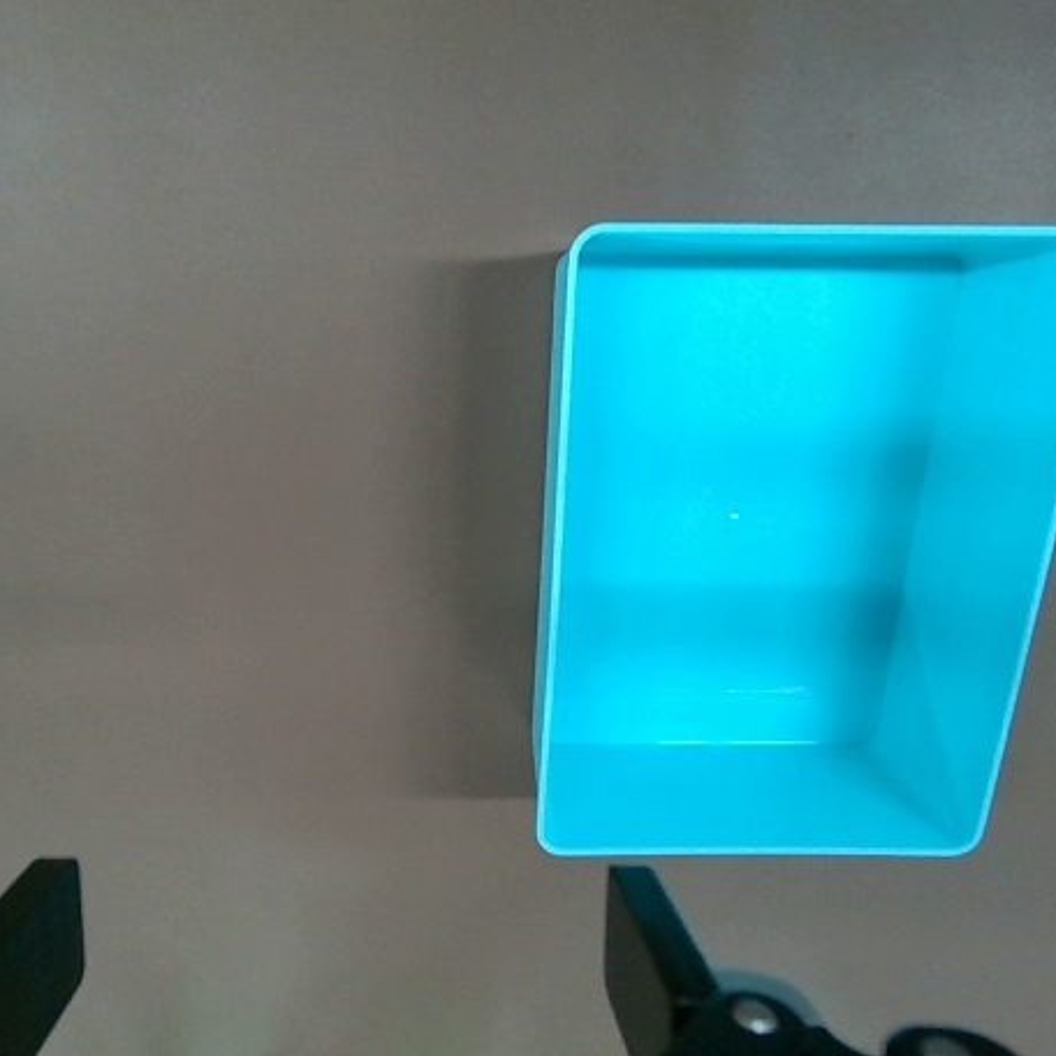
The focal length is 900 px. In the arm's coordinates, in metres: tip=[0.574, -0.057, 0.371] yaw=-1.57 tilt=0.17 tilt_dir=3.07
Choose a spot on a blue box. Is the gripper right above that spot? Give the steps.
Blue box: at (814, 427)
Going straight down, the gripper lands at: (393, 482)
Offset right in the picture ≈ 0.236 m
Offset up in the picture ≈ 0.030 m
Picture right, in the arm's axes = (cos(yaw), sin(yaw)) = (cos(-1.57), sin(-1.57)) = (0.001, -1.000)
Picture up, in the arm's axes = (-sin(yaw), cos(yaw)) = (1.000, 0.001)
Move = offset right × picture right + offset up × picture up = 0.236 × (0.001, -1.000) + 0.030 × (1.000, 0.001) = (0.030, -0.236) m
Target = tip + move = (0.574, -0.057) + (0.030, -0.236) = (0.604, -0.293) m
Length of the move = √(0.030² + (-0.236)²) = 0.238 m
Lined up (within 0.02 m)? 0.238 ≥ 0.02, so no
